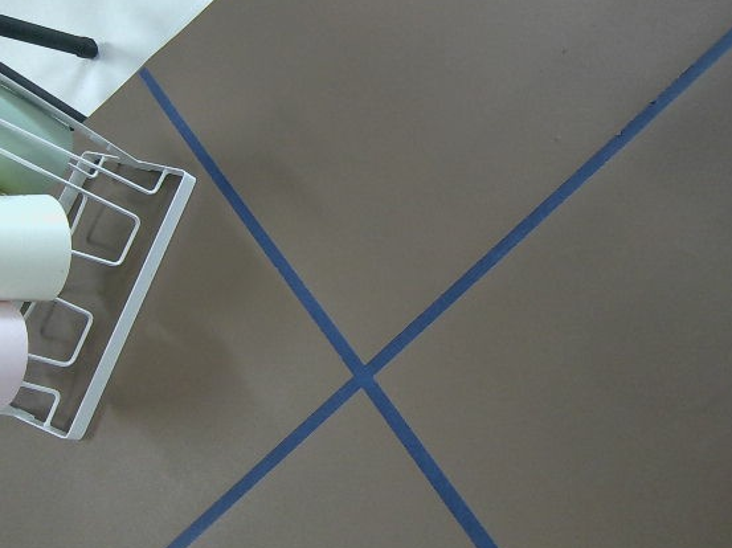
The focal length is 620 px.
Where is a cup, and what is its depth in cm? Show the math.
Position in the image: (33, 220)
Edges: (35, 195), (35, 299)
Size in pixels = 299 - 195 = 104 px
Actual size: about 7.2 cm
Depth = focal length * actual size / size in pixels = 620 * 7.2 / 104 = 42.9 cm
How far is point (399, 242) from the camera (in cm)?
43.5
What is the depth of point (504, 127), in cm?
43.9
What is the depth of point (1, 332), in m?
0.394
